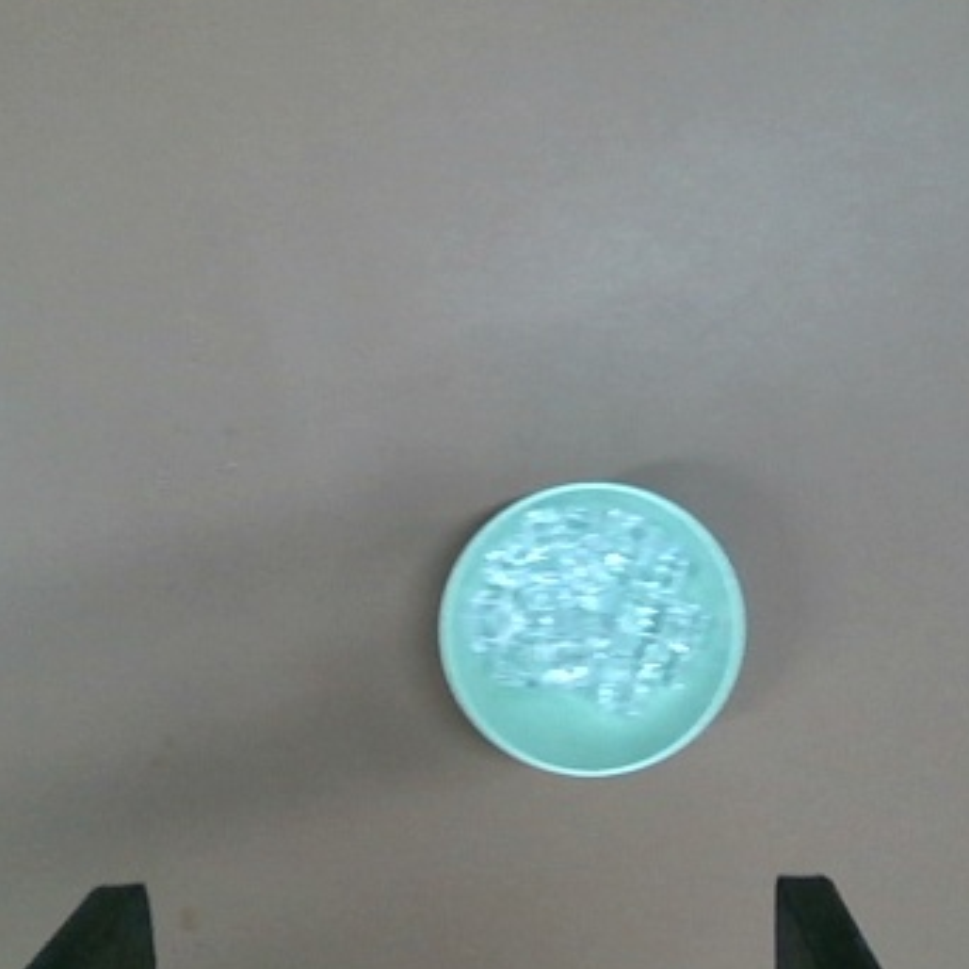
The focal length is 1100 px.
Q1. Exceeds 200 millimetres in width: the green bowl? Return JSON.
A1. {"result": false}

